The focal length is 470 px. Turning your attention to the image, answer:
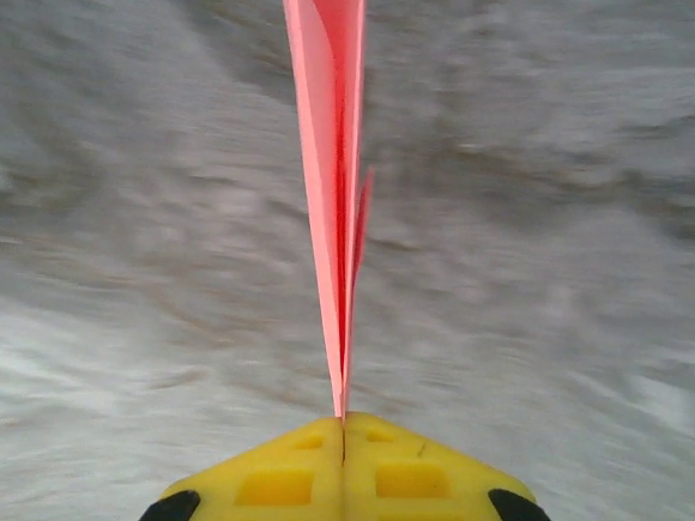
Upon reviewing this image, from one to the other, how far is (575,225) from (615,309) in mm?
47

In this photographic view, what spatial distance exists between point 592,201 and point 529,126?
5.2 cm

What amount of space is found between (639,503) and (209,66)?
1.015 feet

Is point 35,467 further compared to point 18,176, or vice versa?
point 18,176

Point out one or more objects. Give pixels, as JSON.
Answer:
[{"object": "plane", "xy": [331, 155]}]

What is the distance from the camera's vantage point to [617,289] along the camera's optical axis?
240 mm

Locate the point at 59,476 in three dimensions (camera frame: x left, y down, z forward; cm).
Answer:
(13.5, 10.1, 21.4)

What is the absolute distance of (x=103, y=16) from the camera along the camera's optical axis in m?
0.253

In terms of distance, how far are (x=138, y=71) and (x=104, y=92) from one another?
0.021m

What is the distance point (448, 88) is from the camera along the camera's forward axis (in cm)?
25.5

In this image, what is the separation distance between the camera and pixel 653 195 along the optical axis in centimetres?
25.0

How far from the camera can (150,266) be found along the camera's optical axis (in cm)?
23.2

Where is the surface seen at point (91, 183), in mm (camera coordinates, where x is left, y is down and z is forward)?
(132, -40, 238)

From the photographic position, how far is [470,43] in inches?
10.23

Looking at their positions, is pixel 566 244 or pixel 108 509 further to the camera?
pixel 566 244

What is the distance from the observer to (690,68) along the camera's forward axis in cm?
26.2

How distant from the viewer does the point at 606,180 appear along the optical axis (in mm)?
250
